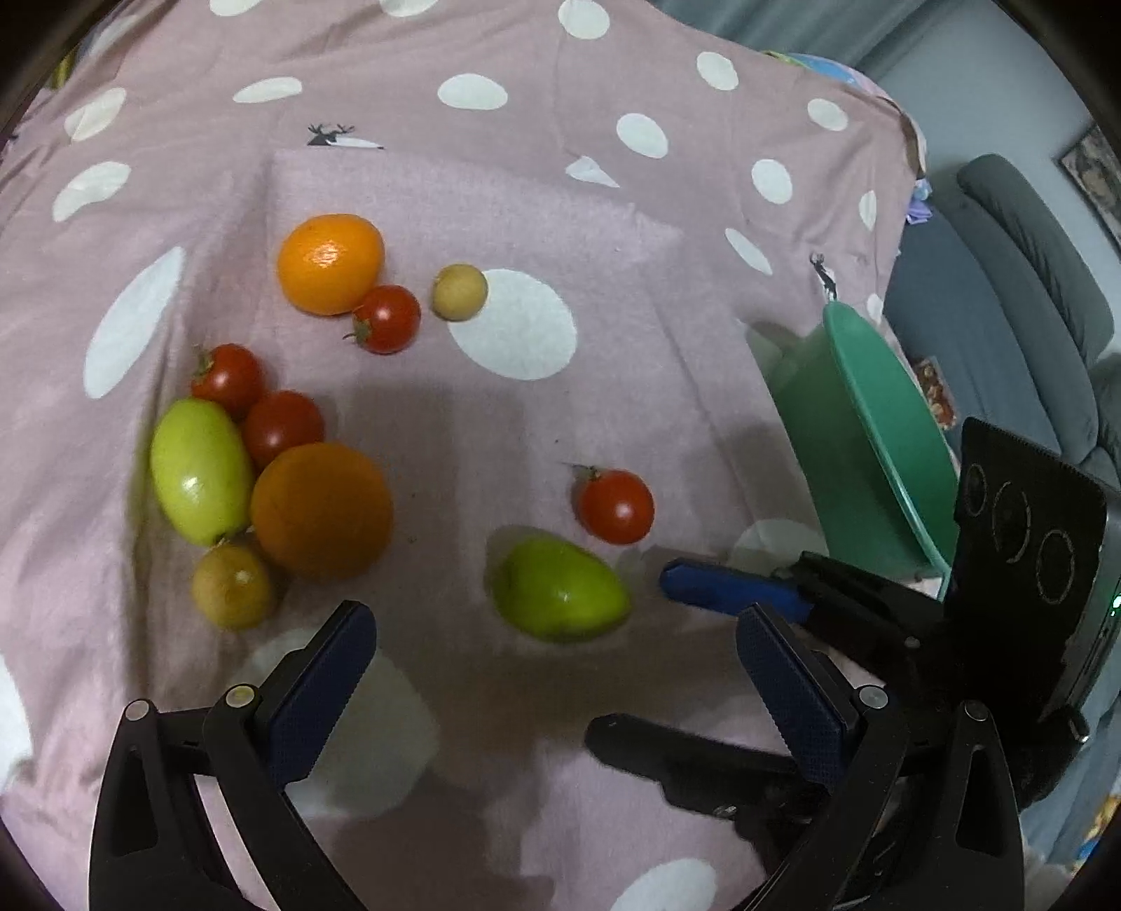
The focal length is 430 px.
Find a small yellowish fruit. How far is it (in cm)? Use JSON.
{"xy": [230, 586], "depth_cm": 9.3}
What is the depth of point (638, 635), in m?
0.16
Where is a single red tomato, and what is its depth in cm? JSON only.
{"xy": [616, 507], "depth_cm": 15.9}
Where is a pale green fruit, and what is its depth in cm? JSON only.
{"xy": [199, 481], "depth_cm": 9.2}
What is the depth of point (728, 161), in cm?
41.3
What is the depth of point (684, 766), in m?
0.08
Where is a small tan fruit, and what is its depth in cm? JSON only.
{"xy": [458, 291], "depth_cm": 17.3}
